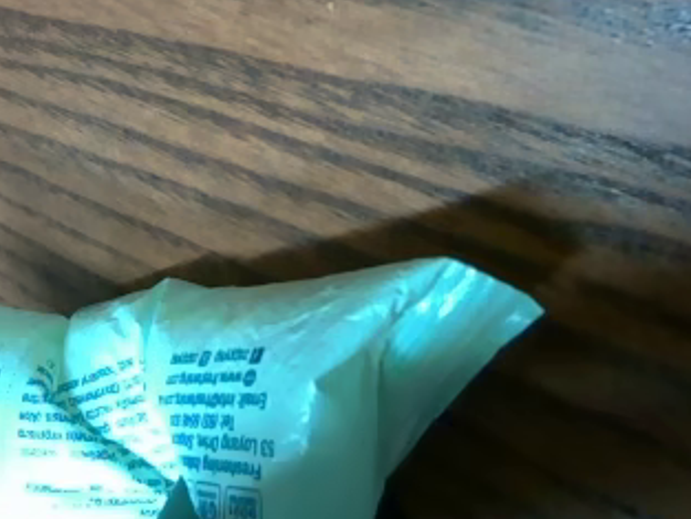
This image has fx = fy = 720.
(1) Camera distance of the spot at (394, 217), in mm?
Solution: Around 89 mm
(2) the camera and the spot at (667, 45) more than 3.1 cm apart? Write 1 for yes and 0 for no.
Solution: 1
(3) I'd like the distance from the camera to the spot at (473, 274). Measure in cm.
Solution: Around 7.8 cm
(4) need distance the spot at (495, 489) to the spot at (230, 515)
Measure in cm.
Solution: Around 4.1 cm
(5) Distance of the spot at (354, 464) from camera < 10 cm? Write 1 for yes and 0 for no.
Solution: 1
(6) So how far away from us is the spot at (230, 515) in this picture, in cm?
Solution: Around 7.1 cm
